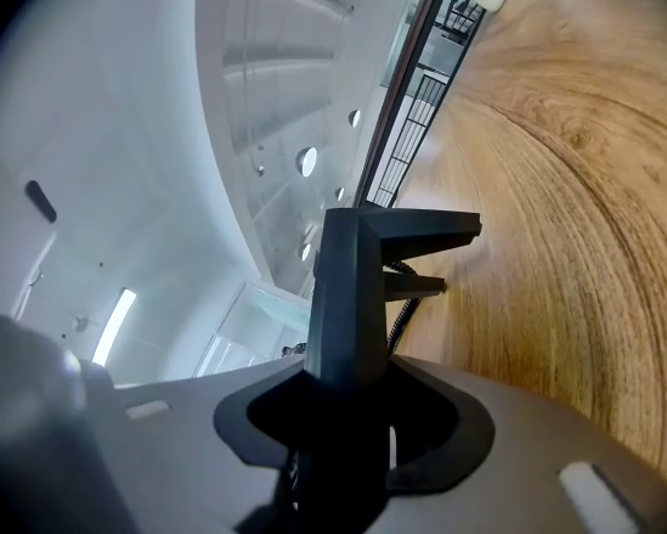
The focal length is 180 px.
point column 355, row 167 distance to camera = 544.8cm
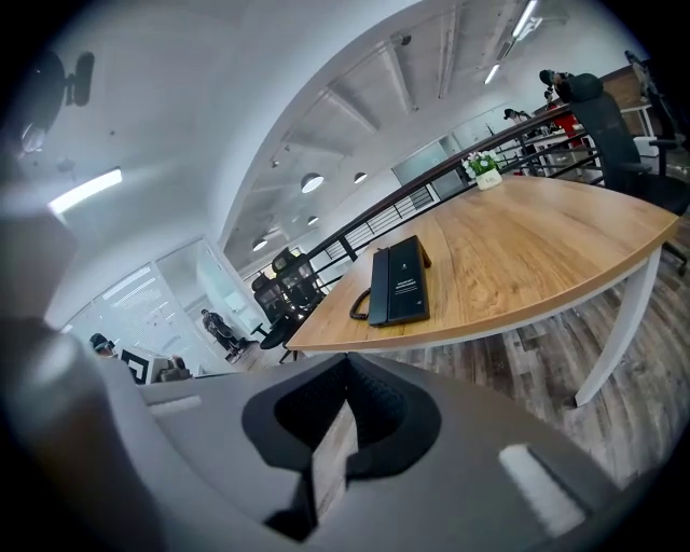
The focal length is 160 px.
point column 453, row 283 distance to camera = 29.7cm
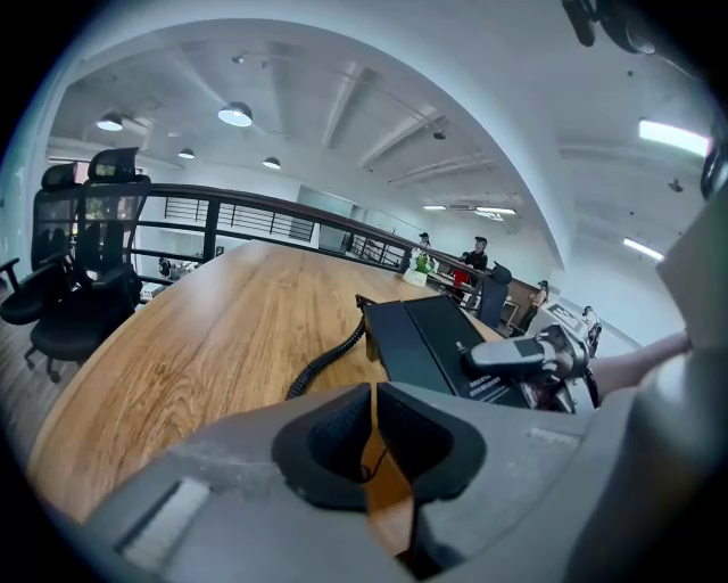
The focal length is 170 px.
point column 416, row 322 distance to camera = 17.9cm
